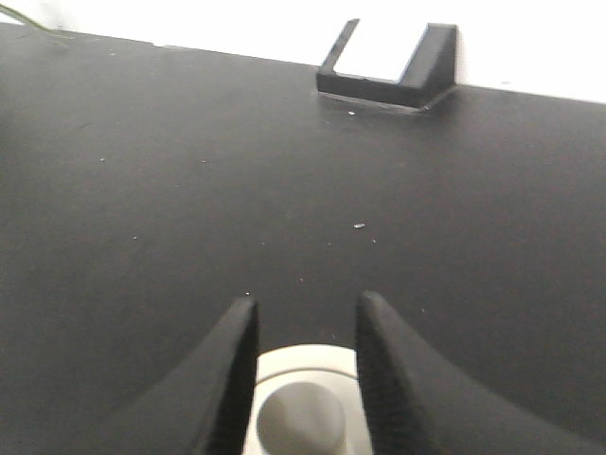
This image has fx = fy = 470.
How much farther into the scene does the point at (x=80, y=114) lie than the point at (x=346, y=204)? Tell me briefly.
Depth difference is 9.8 in.
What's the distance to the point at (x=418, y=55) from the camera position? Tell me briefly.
20.9 in or so.
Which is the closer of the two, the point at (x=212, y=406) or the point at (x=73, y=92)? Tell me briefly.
Should be the point at (x=212, y=406).
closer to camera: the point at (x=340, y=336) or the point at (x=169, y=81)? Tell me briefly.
Pretty sure it's the point at (x=340, y=336).
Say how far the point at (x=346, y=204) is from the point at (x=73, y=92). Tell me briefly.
About 21.2 in apart.
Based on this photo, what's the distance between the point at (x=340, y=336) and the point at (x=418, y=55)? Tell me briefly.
About 14.8 in apart.
